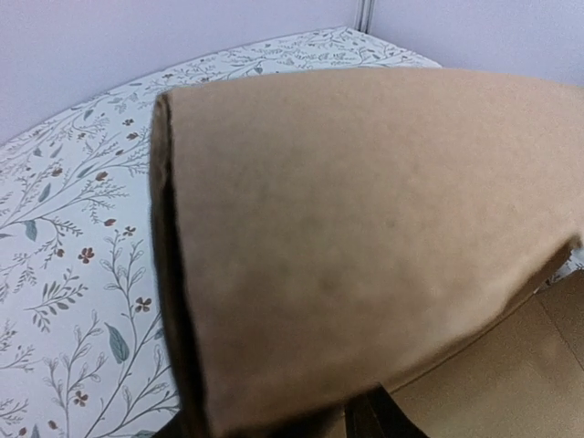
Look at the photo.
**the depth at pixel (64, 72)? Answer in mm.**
366 mm

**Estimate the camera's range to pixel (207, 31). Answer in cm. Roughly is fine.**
49 cm

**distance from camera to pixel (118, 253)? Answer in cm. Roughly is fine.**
24 cm

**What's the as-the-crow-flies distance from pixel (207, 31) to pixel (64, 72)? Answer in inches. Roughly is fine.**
10 in

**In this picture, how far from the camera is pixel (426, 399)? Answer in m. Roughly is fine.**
0.17 m

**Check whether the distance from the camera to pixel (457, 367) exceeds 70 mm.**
yes

